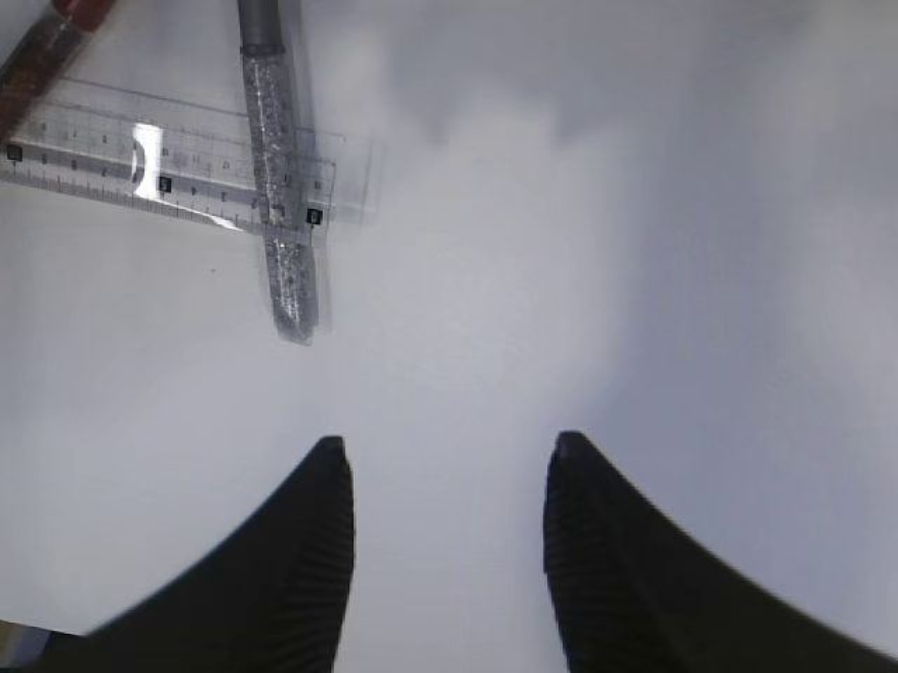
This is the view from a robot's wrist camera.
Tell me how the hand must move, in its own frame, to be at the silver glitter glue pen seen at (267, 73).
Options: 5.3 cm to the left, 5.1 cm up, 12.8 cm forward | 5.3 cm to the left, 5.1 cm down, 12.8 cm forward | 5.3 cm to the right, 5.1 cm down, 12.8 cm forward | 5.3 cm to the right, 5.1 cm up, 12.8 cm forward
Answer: 5.3 cm to the left, 5.1 cm up, 12.8 cm forward
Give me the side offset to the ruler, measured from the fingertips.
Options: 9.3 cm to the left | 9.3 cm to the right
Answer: 9.3 cm to the left
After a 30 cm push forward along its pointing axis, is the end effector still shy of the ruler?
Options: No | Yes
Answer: No
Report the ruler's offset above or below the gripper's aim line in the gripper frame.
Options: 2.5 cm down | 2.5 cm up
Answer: 2.5 cm up
